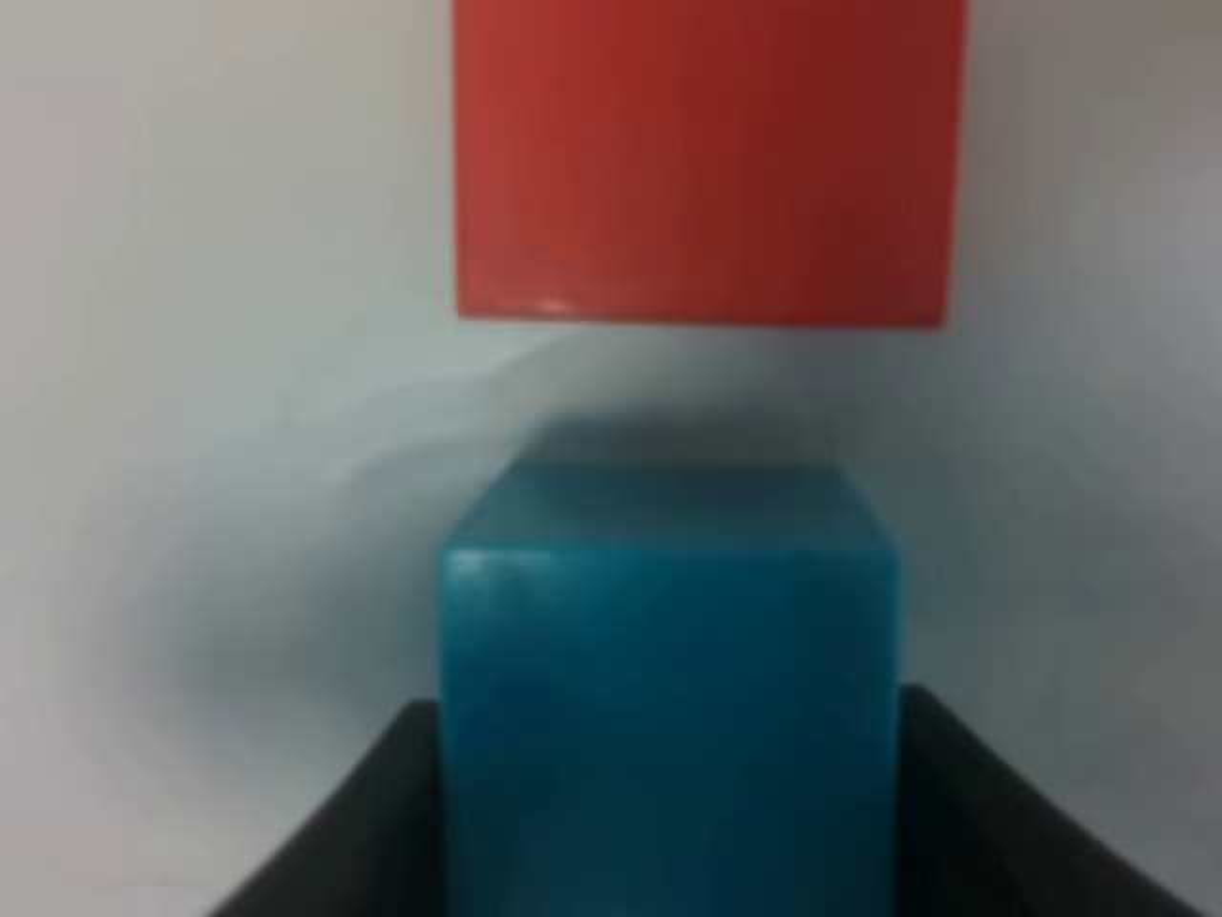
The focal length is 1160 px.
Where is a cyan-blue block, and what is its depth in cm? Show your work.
Position in the image: (673, 639)
Edges: (443, 691), (896, 691)
Size in the image = 896 - 443 = 453 px
Physical size ~ 3.9 cm
Depth = focal length * physical size / size in the image = 1160 * 3.9 / 453 = 10.0 cm
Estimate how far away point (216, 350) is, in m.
0.138
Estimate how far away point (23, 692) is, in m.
0.146
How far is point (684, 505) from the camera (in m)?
0.115
